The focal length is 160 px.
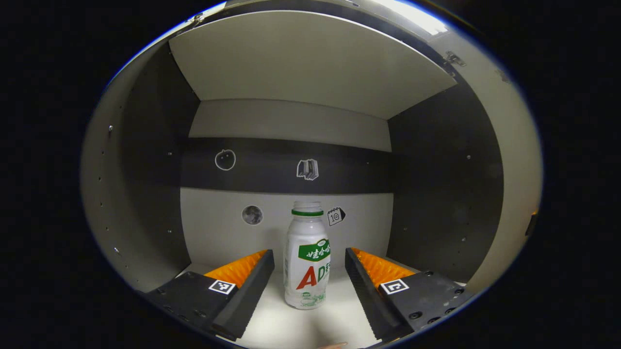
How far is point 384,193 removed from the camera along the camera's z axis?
0.356 meters

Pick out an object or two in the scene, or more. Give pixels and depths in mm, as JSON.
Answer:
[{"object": "white bottle", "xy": [307, 261], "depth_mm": 160}]

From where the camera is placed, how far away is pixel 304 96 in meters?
0.303

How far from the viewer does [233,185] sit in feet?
0.909

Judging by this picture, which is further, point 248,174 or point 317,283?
point 248,174

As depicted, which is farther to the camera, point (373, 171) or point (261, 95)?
point (373, 171)

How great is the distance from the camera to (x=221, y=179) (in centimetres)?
27.2

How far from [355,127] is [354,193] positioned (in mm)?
180

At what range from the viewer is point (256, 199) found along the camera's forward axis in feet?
0.940

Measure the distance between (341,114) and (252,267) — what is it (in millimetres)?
380

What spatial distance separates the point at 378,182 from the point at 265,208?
267 mm

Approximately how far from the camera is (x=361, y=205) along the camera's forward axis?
33.8 centimetres

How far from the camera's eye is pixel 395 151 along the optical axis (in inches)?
14.26

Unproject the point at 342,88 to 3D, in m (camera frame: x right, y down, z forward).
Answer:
(0.069, -0.207, 0.266)

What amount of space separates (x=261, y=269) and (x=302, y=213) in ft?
0.283

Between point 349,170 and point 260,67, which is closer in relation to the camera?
point 260,67

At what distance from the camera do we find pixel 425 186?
0.862 ft

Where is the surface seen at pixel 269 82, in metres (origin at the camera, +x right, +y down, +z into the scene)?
(-0.078, -0.212, 0.245)
